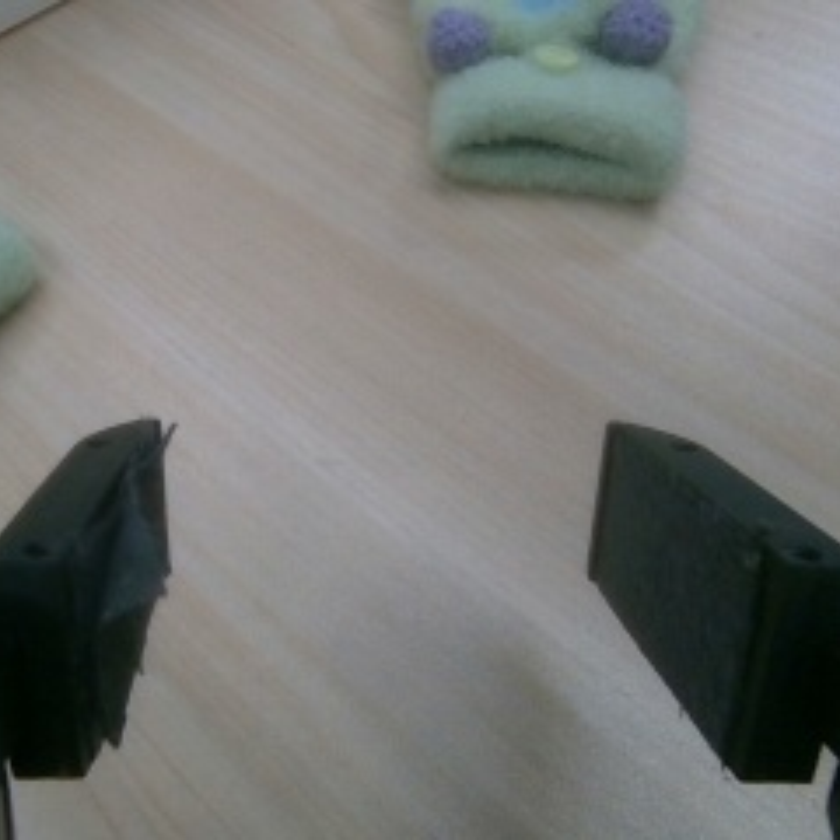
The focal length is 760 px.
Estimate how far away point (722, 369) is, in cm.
15.3
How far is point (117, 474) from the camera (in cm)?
8.2
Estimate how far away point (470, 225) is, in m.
0.177
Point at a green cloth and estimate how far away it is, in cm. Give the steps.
Position in the image: (561, 120)
Opposite edges: (432, 99), (680, 99)
Size in the image = 680 - 432 = 248 px
Actual size ≈ 5.7 cm
Depth = focal length * actual size / size in the image = 760 * 5.7 / 248 = 17.5 cm
